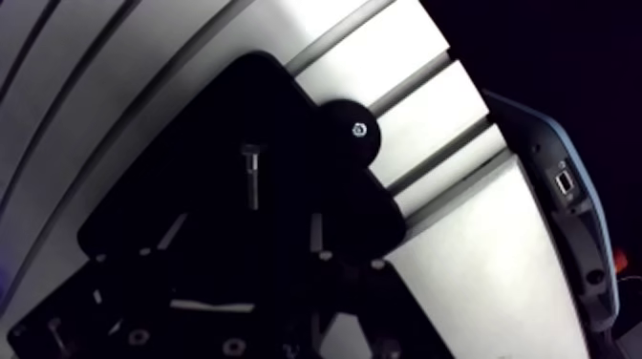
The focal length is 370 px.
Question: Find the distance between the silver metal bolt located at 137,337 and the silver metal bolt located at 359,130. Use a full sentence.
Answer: The vector from the silver metal bolt located at 137,337 to the silver metal bolt located at 359,130 has a length of 16.1 cm.

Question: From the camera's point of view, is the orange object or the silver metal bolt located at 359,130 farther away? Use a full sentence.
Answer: Looking at the silver metal bolt located at 359,130 and the orange object, the one further back is the orange object.

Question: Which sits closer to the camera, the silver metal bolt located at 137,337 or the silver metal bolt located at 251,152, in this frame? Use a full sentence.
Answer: Weighing the silver metal bolt located at 137,337 against the silver metal bolt located at 251,152 for camera distance, the nearer is the silver metal bolt located at 137,337.

